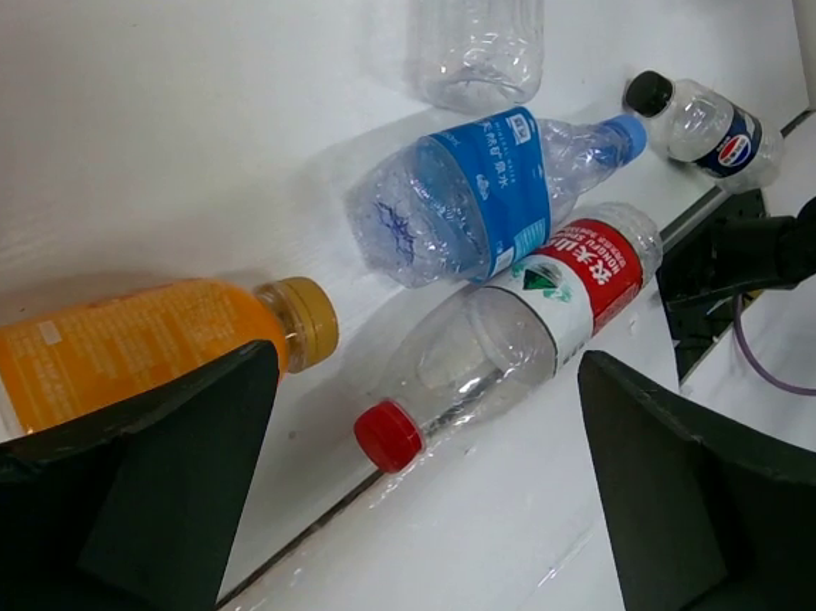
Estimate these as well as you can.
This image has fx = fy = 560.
[request] Sideways adjustment for the yellow-capped bottle at <70, 362>?
[reply] Close to 4.2 in to the left.
[request] How far forward is the yellow-capped bottle at <70, 362>, measured from the fingertips along where the gripper points?
[reply] About 0.3 in.
